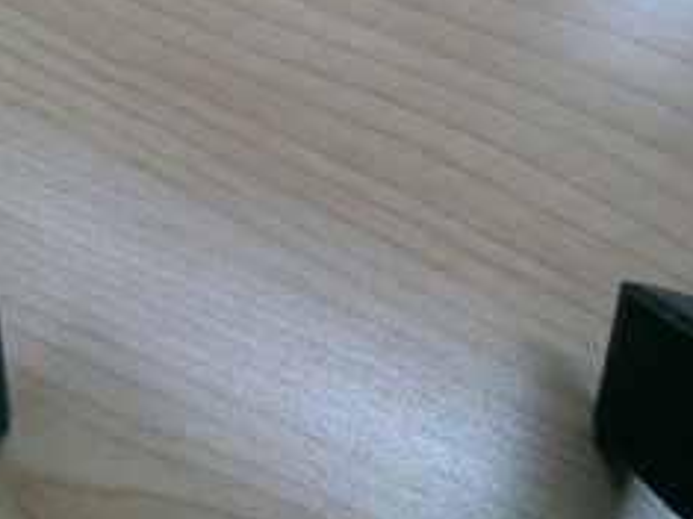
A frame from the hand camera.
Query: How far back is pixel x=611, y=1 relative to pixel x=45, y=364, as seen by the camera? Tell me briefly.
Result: By about 5.3 cm.
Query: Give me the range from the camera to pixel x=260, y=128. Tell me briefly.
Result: The depth is 12.0 cm.
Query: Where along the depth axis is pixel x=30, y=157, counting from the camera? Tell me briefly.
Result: The camera is 11.1 cm from pixel x=30, y=157.
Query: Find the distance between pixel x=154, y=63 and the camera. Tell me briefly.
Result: The depth is 12.5 cm.
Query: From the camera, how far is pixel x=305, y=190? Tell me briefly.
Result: About 11.5 cm from the camera.
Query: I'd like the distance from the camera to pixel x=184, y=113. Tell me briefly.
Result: It's roughly 12.0 cm from the lens.
